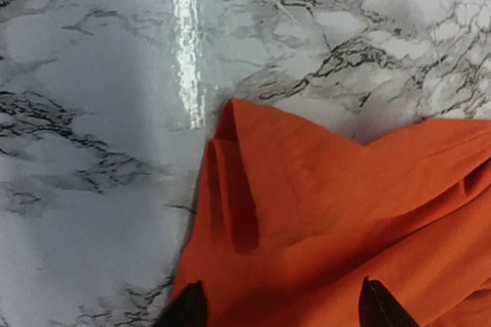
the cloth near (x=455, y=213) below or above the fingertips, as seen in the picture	above
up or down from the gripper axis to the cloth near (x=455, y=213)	down
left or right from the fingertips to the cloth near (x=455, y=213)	right
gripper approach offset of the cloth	2.4 inches
